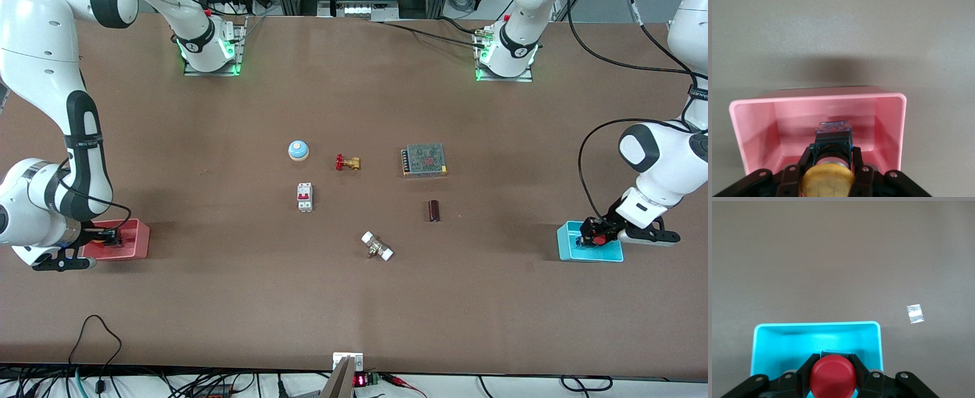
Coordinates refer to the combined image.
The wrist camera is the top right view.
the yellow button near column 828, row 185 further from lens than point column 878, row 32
No.
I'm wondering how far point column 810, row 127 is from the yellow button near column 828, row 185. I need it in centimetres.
11.2
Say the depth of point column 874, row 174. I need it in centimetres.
11.7
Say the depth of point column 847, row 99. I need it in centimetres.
20.4
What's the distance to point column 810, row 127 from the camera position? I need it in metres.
0.211
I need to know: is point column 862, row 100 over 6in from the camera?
Yes.
